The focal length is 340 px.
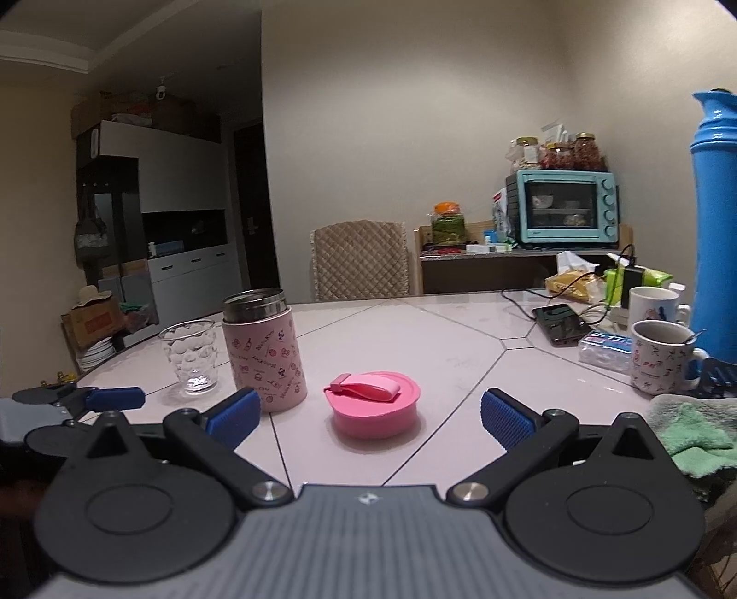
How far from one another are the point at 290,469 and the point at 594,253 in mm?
1277

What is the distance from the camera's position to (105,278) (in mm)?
2097

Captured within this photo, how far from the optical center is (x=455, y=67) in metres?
1.282

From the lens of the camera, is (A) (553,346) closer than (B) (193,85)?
Yes

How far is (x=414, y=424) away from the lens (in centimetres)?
32.1

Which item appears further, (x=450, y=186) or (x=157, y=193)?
(x=157, y=193)

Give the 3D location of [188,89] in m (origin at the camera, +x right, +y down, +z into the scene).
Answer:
(-1.482, -1.799, 2.071)

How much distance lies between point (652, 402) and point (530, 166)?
3.806ft

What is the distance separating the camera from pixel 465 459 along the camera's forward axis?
0.849 feet

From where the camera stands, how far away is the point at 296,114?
1.485 m

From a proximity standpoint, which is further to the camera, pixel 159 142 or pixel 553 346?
pixel 159 142

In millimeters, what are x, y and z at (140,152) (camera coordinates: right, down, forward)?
(-1685, -1155, 1907)

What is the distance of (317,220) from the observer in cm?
159.6

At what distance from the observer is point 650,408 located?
0.696 ft

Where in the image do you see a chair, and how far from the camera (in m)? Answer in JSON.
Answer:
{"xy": [359, 261], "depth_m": 1.463}

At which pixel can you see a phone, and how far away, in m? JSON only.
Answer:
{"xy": [560, 325], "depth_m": 0.489}

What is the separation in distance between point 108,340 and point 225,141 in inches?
87.87

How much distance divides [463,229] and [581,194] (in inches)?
20.61

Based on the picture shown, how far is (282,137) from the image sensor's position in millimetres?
1529

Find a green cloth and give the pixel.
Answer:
[691,433]
